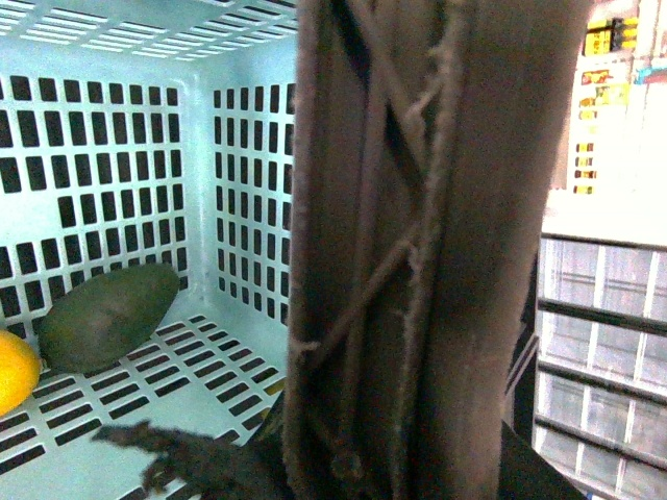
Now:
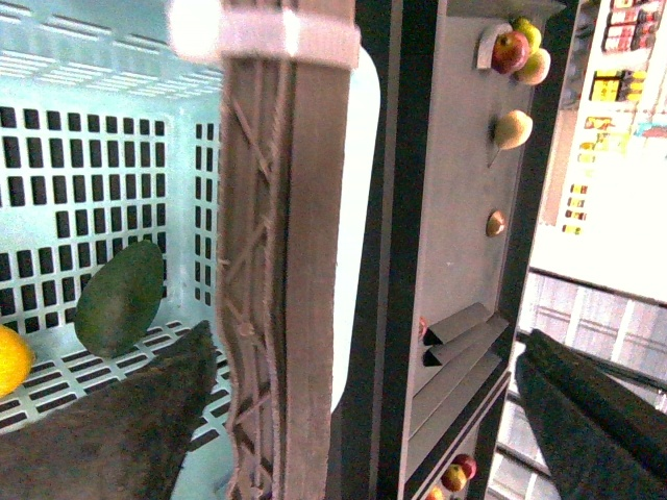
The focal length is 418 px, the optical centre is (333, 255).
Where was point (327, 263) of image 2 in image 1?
moved
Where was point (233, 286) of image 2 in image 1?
moved
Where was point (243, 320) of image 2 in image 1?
moved
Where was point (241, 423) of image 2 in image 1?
moved
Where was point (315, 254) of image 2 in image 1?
moved
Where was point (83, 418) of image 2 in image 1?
on the gripper
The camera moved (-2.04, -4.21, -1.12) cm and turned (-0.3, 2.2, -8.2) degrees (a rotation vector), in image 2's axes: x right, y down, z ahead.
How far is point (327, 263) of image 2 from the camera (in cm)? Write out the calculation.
Match in image 1: it moved, so can't triangulate
Depth by eye ≈ 10.4 cm
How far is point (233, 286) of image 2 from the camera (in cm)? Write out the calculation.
Match in image 1: it moved, so can't triangulate
Depth by eye ≈ 9.3 cm
